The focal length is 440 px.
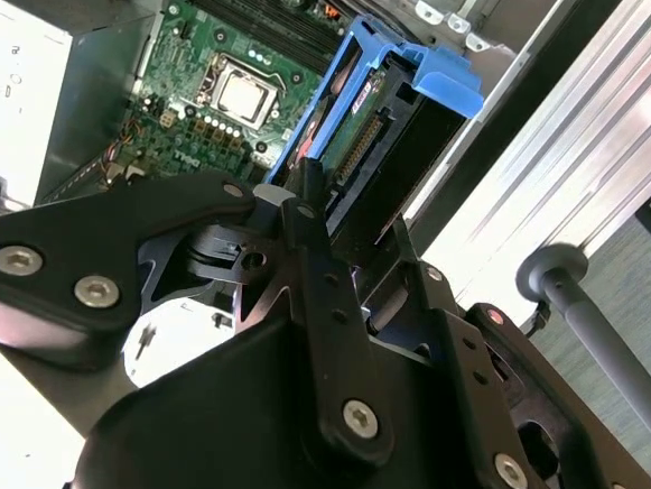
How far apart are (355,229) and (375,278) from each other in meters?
0.017

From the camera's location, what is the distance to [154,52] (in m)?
0.384

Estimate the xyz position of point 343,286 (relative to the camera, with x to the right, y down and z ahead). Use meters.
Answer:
(0.004, 0.009, 0.093)

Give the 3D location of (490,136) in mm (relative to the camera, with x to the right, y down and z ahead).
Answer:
(99, -65, 269)

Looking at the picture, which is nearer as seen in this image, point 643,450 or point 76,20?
point 76,20

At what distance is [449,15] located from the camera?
0.804 feet

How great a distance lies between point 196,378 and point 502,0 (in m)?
0.414

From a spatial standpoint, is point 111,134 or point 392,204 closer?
point 392,204

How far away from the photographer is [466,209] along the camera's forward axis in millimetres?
488

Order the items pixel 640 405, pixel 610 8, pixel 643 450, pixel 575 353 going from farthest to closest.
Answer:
pixel 643 450
pixel 575 353
pixel 640 405
pixel 610 8

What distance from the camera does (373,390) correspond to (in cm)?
7.2

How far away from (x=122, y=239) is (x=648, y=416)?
54.1 centimetres

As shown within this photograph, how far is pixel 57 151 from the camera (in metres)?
0.305

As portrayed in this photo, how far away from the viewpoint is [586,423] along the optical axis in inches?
3.70

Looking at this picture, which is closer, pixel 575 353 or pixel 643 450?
pixel 575 353

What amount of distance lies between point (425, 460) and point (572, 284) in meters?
0.497

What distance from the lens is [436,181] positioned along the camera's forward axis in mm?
287

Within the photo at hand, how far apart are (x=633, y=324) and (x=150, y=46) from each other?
76.04 inches

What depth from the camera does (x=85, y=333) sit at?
0.203ft

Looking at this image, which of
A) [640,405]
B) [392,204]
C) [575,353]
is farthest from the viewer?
[575,353]

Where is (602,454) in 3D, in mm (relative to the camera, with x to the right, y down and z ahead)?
(53, 41, 88)

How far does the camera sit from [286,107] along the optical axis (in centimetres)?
40.9

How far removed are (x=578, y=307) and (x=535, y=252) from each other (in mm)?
76
